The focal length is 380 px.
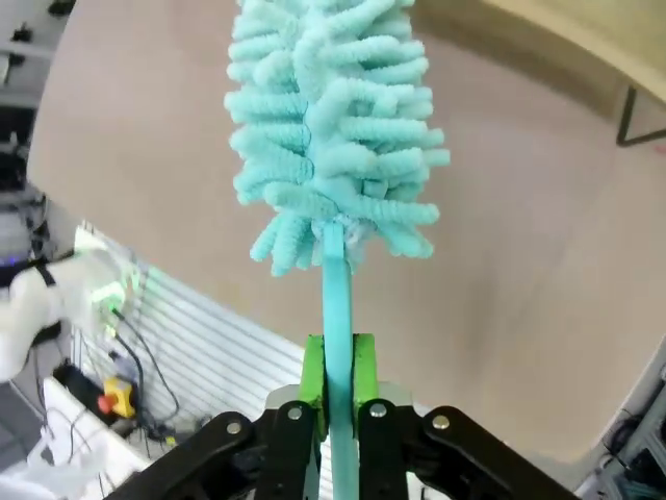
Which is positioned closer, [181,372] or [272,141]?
[272,141]

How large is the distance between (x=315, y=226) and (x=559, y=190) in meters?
0.393

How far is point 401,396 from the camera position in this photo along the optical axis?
0.109 meters

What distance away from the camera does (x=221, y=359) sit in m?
0.725

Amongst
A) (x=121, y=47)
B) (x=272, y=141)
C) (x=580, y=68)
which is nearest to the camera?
(x=272, y=141)

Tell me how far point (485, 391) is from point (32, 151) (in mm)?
963

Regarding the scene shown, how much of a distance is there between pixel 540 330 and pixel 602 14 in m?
0.368

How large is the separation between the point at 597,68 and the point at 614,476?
169.0 cm

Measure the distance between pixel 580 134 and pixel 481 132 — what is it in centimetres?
12.8

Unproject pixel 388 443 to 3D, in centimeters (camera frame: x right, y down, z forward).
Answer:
(1.5, 4.9, 9.0)

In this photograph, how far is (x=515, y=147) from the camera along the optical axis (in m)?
0.394

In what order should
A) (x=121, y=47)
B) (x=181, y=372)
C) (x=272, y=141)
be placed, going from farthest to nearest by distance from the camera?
(x=181, y=372)
(x=121, y=47)
(x=272, y=141)

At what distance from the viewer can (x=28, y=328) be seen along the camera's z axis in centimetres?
51.0

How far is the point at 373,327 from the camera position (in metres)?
0.479

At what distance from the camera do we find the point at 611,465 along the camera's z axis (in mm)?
1160

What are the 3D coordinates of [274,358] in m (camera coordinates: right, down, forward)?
(-0.111, 0.192, 0.689)

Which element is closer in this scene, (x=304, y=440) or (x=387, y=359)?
(x=304, y=440)

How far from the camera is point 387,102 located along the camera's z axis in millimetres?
102

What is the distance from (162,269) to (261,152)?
51.0 centimetres

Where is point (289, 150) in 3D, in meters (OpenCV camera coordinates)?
(-0.013, -0.033, 0.112)

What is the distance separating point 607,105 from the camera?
349 mm

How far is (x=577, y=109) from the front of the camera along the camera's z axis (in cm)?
36.3

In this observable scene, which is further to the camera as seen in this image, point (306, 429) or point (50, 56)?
point (50, 56)
